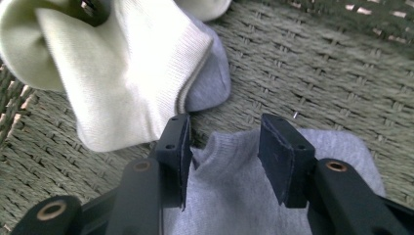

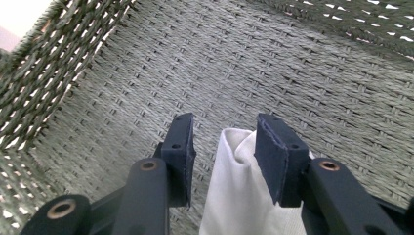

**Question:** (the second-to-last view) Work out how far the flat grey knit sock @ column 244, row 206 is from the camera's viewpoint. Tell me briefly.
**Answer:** About 4.5 inches from the camera.

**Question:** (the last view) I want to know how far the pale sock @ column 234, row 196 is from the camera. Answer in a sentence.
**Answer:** It's about 6.1 inches away.

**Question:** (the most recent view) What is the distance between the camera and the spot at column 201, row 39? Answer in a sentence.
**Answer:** The depth is 8.1 inches.

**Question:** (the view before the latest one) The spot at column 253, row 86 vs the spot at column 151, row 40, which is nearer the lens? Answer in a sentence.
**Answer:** The spot at column 151, row 40 is the nearer one.

